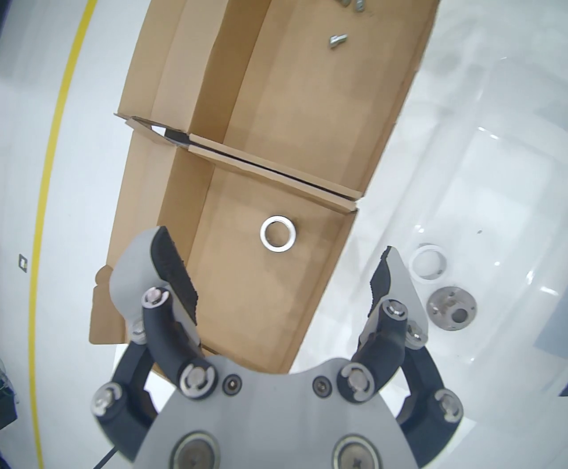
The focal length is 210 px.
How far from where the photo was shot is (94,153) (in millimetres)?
1245

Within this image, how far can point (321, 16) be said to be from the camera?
0.254 m

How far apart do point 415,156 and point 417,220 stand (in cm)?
7.7

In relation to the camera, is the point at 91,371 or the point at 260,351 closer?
the point at 260,351

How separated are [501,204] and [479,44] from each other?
193mm

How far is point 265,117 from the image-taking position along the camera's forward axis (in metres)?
0.287

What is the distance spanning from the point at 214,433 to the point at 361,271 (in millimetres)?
264

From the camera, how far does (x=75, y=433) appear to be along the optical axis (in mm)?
1657

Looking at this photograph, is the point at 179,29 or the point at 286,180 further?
the point at 179,29

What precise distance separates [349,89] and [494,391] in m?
0.444

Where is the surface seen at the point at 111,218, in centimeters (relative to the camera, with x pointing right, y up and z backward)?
(-101.5, 11.3, -126.6)

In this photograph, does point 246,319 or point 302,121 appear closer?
point 302,121

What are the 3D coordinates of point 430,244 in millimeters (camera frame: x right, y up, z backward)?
(191, -9, -257)

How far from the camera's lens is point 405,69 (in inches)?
9.39

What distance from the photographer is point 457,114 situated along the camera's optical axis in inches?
9.22

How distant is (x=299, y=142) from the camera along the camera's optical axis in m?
0.280

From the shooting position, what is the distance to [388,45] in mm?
239
